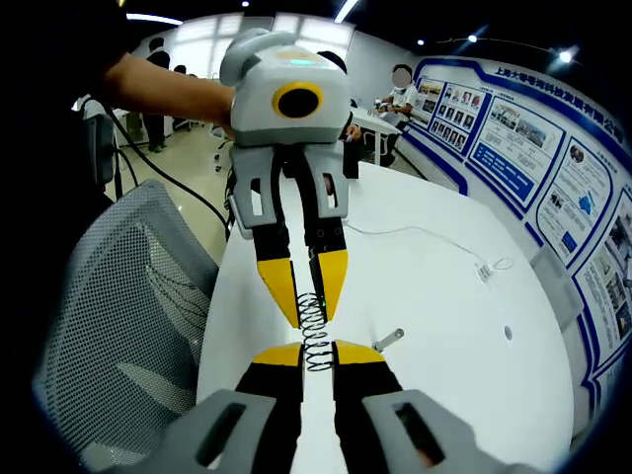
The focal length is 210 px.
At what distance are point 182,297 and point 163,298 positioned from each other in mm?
33

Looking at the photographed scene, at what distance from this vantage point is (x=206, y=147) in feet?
7.613

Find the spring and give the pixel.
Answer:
[314, 331]

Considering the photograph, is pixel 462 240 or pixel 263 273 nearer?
pixel 263 273

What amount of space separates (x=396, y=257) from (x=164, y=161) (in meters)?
2.756

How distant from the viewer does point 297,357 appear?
8.5 centimetres

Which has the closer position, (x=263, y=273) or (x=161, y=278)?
(x=263, y=273)

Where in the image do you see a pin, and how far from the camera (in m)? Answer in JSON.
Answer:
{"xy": [387, 341], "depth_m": 0.224}

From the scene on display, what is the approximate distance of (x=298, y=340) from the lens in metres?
0.237

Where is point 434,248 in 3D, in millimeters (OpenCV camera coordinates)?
(274, 9, 447)

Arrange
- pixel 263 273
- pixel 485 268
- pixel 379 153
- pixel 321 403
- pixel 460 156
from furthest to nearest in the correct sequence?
pixel 460 156 → pixel 379 153 → pixel 485 268 → pixel 321 403 → pixel 263 273

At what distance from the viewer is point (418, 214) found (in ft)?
1.776

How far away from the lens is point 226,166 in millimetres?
2016

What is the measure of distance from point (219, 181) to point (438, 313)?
202.4cm

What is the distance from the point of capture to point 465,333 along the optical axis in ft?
0.947

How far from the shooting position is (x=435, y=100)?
8.386 feet

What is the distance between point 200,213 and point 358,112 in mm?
2168

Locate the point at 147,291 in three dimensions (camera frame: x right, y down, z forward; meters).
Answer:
(-0.198, 0.054, 0.174)

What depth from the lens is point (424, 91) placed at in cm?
282.8
